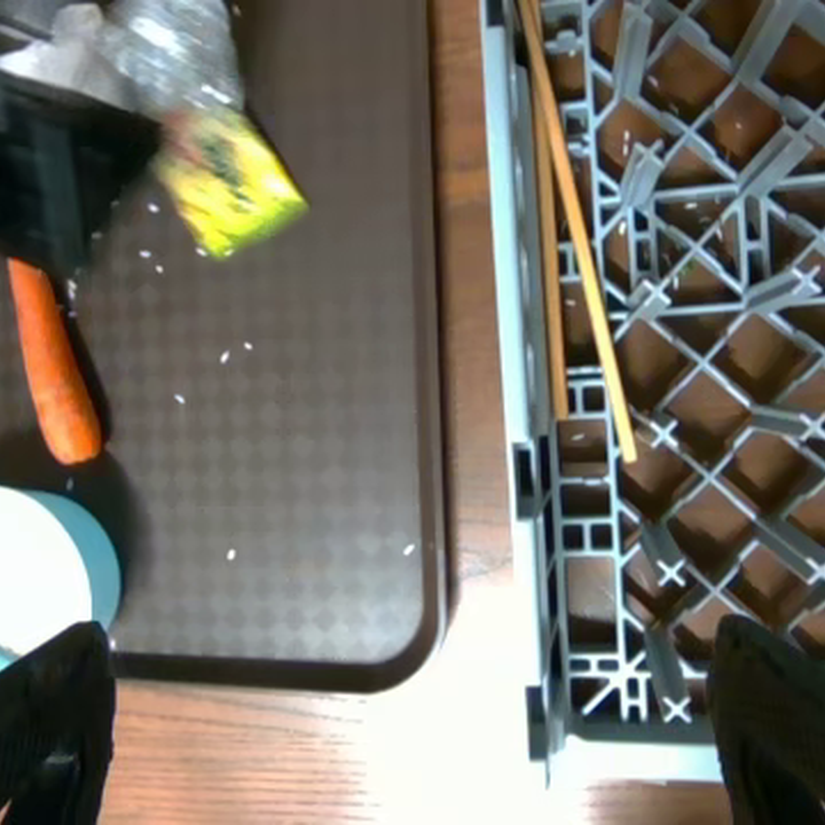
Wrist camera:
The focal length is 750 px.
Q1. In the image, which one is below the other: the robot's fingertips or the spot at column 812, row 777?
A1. the spot at column 812, row 777

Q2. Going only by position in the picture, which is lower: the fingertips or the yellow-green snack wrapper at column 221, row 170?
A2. the fingertips

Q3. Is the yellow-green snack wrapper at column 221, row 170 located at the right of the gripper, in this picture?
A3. no

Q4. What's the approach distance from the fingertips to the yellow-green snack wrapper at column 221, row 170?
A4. roughly 33.9 centimeters

